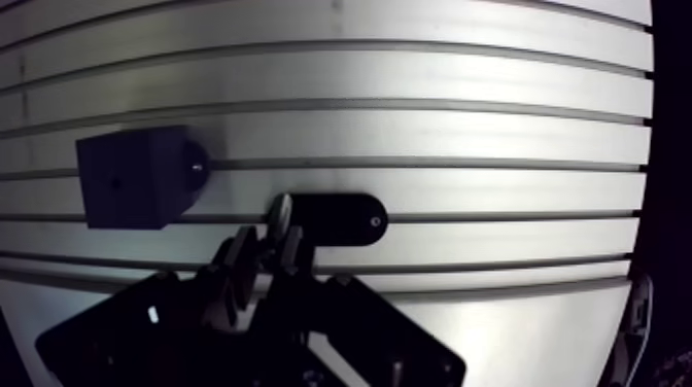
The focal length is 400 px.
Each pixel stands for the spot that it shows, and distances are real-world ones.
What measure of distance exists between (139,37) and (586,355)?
0.583 metres

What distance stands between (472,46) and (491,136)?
8.1 centimetres

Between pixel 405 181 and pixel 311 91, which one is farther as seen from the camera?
pixel 405 181

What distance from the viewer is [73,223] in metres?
0.355

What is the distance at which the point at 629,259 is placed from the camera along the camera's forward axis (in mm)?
358

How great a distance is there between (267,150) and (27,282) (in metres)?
0.355

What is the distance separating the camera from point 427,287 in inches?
14.43

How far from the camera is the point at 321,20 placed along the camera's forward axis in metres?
0.302

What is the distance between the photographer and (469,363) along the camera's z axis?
377 mm

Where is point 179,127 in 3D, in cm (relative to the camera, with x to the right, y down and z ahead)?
(-14.0, -6.7, 31.6)

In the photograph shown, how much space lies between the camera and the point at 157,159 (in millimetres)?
273

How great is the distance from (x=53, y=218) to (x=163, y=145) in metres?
0.212

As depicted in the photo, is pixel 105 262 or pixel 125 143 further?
pixel 105 262

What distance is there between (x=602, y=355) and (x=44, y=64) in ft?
2.337

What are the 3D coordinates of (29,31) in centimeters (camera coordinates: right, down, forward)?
(-33.9, -18.8, 29.7)

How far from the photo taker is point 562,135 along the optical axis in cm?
32.3

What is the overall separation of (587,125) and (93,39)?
0.484m

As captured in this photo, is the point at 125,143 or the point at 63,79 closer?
the point at 125,143

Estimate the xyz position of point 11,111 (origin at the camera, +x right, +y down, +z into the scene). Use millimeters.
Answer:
(-373, -105, 320)

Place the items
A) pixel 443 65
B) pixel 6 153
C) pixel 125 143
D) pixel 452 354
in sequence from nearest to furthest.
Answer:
pixel 452 354, pixel 125 143, pixel 443 65, pixel 6 153

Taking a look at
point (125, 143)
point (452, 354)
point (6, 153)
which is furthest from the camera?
point (6, 153)

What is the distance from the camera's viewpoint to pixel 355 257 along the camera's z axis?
1.174 feet

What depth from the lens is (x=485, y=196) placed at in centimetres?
34.0
